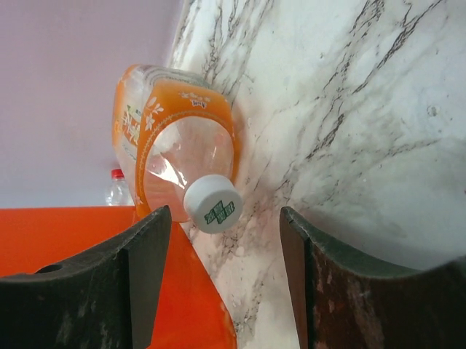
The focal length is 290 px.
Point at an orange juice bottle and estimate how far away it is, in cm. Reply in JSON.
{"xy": [177, 145], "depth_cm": 17.3}
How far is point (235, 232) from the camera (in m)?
0.22
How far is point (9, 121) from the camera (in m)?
0.42
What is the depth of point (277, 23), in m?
0.17
